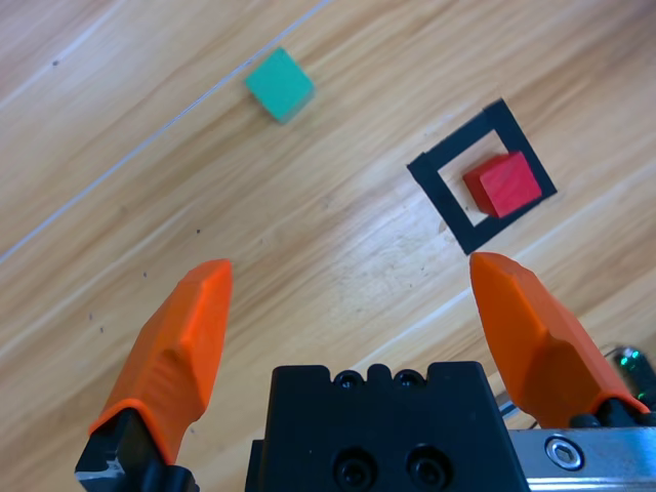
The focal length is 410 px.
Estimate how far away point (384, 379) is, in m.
0.08
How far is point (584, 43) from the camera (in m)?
0.35
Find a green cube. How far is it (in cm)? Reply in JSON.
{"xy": [279, 84], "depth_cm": 31.3}
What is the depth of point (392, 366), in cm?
40.1
